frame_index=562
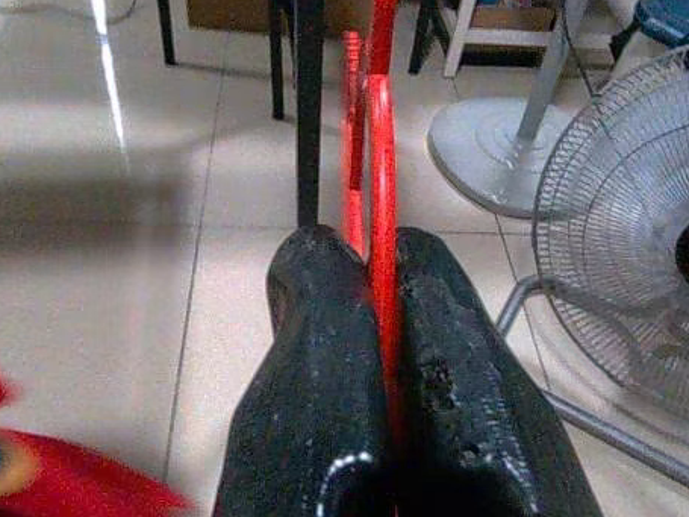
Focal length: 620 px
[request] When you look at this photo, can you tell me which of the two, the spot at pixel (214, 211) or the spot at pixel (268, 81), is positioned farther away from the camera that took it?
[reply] spot at pixel (268, 81)
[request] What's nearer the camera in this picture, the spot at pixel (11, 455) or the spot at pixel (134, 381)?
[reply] spot at pixel (11, 455)
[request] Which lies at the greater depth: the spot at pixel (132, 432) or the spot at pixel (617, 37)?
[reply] spot at pixel (617, 37)
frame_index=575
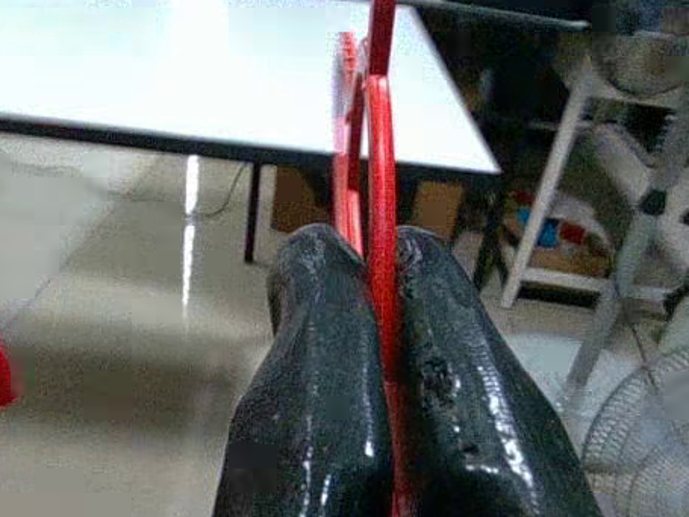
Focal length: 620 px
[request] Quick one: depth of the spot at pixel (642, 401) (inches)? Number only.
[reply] 29.3
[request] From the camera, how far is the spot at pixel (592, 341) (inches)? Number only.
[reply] 45.8
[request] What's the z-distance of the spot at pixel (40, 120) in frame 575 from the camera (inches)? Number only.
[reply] 19.8
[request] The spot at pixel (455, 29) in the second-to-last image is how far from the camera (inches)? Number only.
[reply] 48.2
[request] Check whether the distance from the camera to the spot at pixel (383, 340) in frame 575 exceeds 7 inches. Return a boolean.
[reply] False
